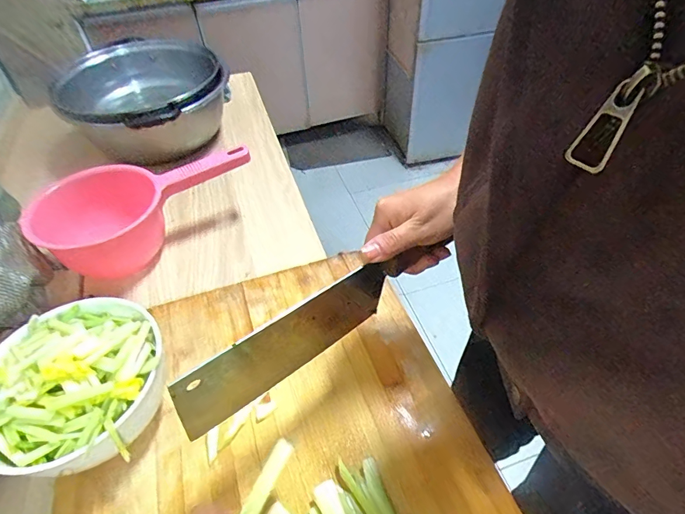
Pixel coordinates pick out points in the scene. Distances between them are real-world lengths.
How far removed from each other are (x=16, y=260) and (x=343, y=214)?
1.54m

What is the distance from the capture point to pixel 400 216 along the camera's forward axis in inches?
12.97

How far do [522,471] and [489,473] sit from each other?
35.5 centimetres

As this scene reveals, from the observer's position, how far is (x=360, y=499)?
33.8cm

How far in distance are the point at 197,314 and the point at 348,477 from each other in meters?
0.25

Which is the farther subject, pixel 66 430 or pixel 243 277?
pixel 243 277

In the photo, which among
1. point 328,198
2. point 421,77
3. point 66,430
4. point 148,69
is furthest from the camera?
point 328,198

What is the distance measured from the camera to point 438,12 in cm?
144.2

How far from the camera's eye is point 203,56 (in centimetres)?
78.8

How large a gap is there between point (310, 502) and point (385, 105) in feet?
6.33

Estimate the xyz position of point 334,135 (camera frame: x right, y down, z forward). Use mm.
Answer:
(-37, -590, 1992)

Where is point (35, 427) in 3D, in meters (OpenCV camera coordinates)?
(-0.233, 0.129, 0.313)

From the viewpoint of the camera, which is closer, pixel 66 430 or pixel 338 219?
pixel 66 430

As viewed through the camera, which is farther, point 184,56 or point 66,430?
point 184,56

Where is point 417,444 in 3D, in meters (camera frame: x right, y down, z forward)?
(0.069, 0.170, 0.374)

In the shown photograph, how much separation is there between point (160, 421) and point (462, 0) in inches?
63.96

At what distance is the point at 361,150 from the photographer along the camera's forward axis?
2038mm

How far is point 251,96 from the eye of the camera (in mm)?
866

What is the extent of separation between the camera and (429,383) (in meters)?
0.41

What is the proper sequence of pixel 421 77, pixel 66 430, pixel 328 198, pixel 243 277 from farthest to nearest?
pixel 328 198
pixel 421 77
pixel 243 277
pixel 66 430

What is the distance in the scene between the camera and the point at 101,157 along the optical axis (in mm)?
736

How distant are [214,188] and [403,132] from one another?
1.62 meters

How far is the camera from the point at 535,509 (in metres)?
0.46
